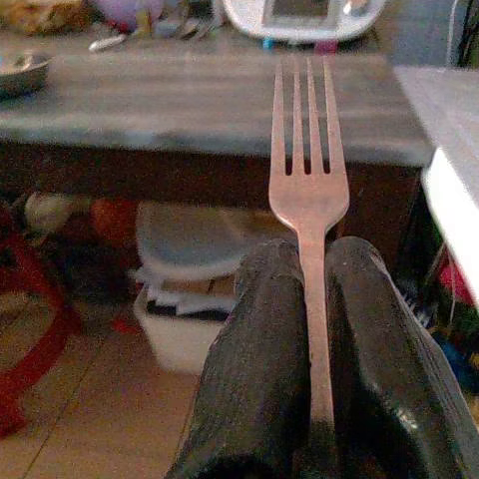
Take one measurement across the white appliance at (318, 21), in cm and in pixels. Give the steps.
Actual span ≈ 23.6 cm
Edge pixels: (231, 21), (374, 21)
Span in the image = 374 - 231 = 143 px
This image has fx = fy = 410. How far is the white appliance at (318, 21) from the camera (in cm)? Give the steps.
Depth = focal length × actual span / span in the image = 410 × 23.6 / 143 = 67.7 cm
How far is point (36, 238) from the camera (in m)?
1.018
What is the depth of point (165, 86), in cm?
47.6
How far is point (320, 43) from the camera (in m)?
0.654
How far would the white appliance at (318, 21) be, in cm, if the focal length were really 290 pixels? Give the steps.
Depth = focal length × actual span / span in the image = 290 × 23.6 / 143 = 47.9 cm
